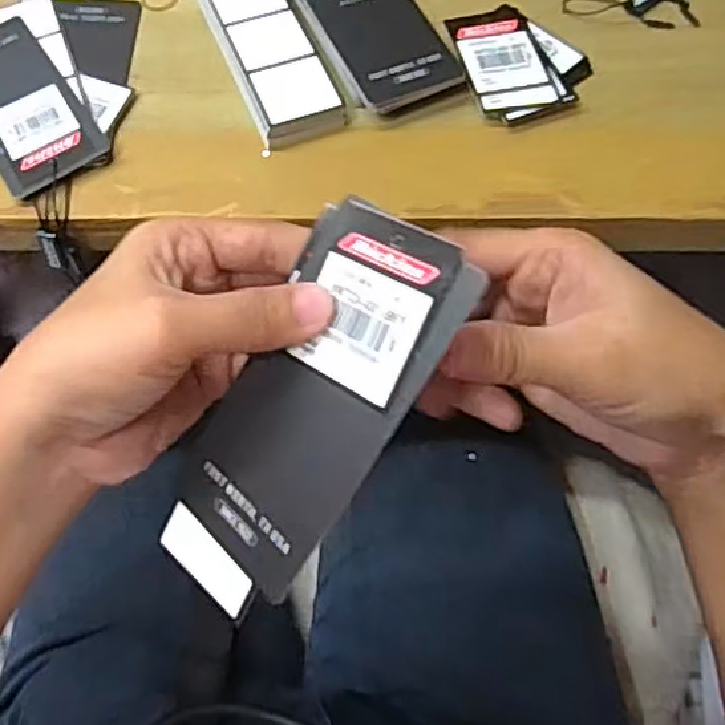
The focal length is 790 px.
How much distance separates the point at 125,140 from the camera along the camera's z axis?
1.138ft

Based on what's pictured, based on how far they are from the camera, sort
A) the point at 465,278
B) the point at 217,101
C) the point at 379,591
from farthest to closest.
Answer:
the point at 379,591 → the point at 217,101 → the point at 465,278

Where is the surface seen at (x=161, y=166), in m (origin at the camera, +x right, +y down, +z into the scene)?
(-0.092, -0.090, 0.347)

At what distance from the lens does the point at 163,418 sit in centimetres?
24.5

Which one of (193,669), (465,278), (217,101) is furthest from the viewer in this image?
(193,669)

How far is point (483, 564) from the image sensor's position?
0.49m

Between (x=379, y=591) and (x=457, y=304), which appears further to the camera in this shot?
(x=379, y=591)

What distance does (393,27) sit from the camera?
0.37 m

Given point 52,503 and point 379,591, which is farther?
point 379,591

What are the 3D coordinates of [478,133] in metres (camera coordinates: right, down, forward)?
(0.053, -0.107, 0.369)

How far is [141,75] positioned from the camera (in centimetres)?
36.3

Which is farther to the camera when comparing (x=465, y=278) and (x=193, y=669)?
(x=193, y=669)

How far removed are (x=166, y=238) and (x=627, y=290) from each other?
14.2cm

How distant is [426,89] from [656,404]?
18.0 cm

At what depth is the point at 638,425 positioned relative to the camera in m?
0.27

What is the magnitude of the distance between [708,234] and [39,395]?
0.29 metres

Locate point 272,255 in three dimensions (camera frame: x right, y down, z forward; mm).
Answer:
(-28, -33, 242)

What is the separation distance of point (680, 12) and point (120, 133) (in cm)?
29.0

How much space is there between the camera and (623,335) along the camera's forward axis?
25.7 centimetres

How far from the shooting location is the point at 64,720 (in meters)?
0.42

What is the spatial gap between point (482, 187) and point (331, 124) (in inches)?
2.89

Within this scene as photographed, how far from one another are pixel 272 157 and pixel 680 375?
0.19m

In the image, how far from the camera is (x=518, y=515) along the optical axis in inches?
20.43
